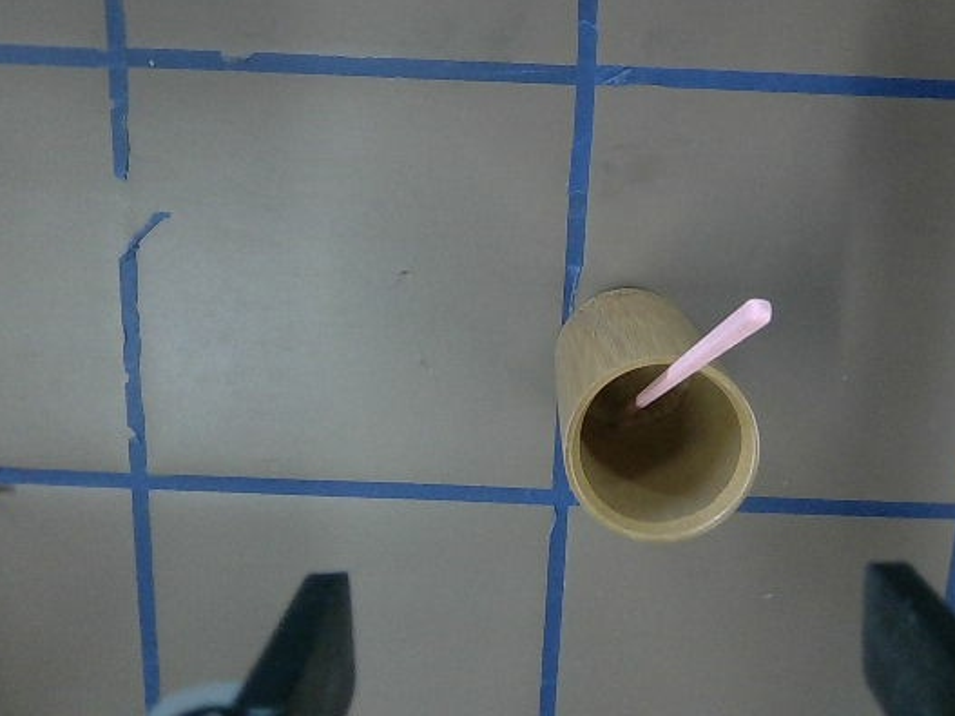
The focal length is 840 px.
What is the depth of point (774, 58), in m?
0.433
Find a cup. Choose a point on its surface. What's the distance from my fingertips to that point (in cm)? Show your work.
Where the fingertips would meet: at (603, 590), depth ~ 16.0 cm
Cup: at (658, 472), depth ~ 40.4 cm
Ahead = object depth - fingertip depth = 40.4 - 16.0 = 24.4 cm
Right of the fingertips ~ 4.3 cm
Down from the fingertips ~ 3.5 cm
Distance = sqrt(ahead**2 + right**2 + down**2) = sqrt(24.4**2 + 4.3**2 + 3.5**2) = 25.0 cm
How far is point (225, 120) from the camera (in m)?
0.440
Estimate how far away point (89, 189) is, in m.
0.448
